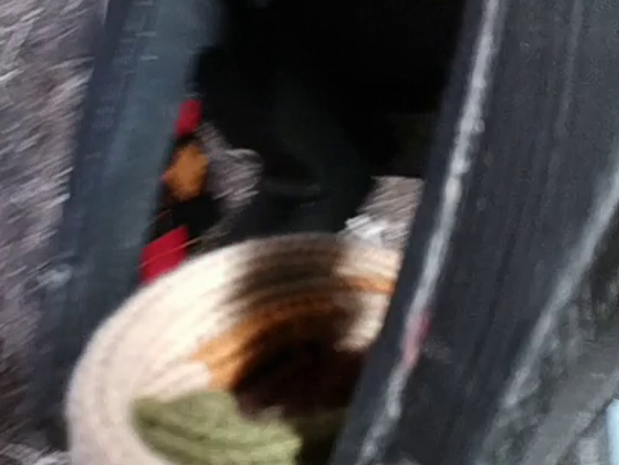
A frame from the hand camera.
Report the depth value at the surface at (x=101, y=260).
63 mm
How far is the surface at (x=350, y=35) from me, looking through this camera?
87 mm
Of the two, the surface at (x=190, y=250) and the surface at (x=318, y=80), which is closest to the camera?
the surface at (x=318, y=80)
